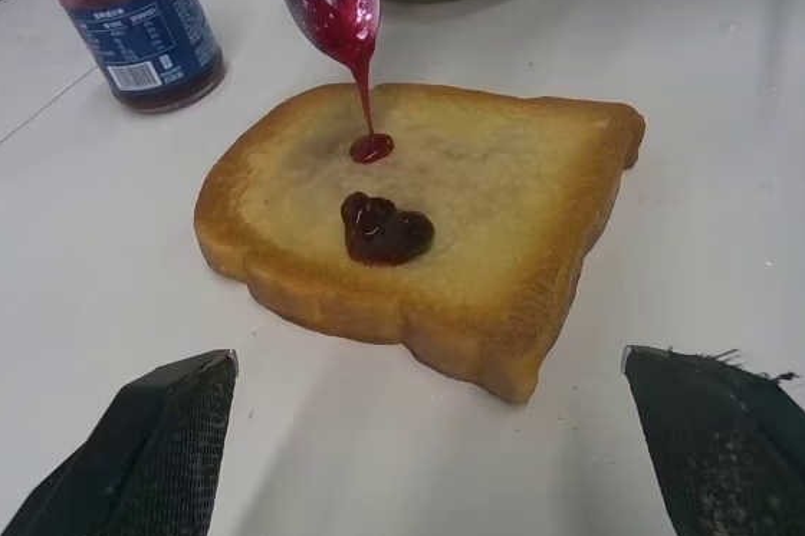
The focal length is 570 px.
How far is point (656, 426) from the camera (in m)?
0.089
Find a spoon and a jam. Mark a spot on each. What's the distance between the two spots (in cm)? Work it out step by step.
Spoon: pixel (334, 5), depth ≈ 16.0 cm
Jam: pixel (135, 28), depth ≈ 24.4 cm
Difference across the image ≈ 10.0 cm
Depth difference = 24.4 − 16.0 = 8.4 cm
Total distance = √(difference across the image² + depth difference²) = √(10.0² + 8.4²) = 13.1 cm
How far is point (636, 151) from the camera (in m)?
0.188
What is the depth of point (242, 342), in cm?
18.5
